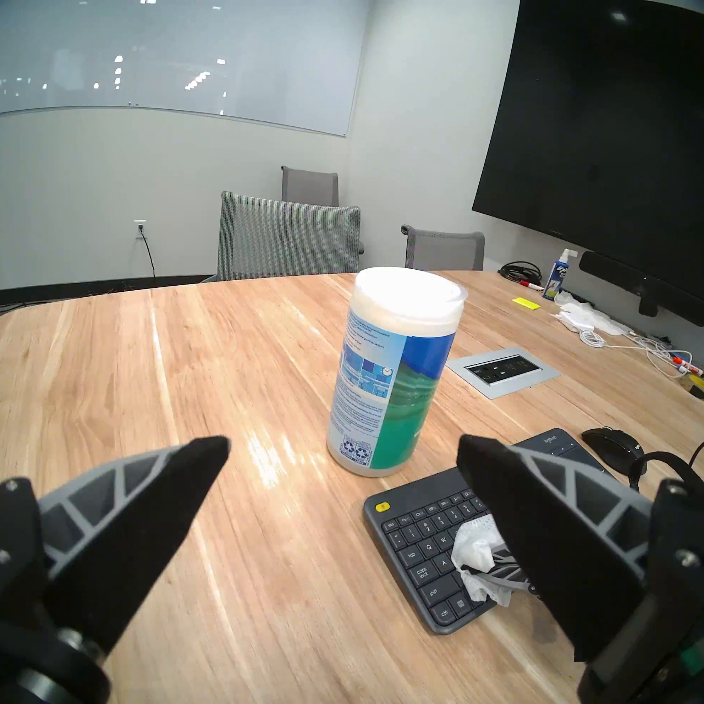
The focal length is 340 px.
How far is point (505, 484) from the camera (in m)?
0.086
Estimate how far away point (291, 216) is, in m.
1.066
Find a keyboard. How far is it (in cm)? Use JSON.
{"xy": [413, 519], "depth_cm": 32.4}
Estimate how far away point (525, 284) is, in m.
1.315
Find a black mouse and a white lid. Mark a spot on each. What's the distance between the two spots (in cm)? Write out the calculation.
Black mouse: pixel (619, 448), depth ~ 45.2 cm
White lid: pixel (410, 301), depth ~ 28.5 cm
Gap in the image plane ~ 39.0 cm
Depth gap = 45.2 - 28.5 = 16.7 cm
Distance = sqrt(gap in the image plane**2 + depth gap**2) = sqrt(39.0**2 + 16.7**2) = 42.4 cm
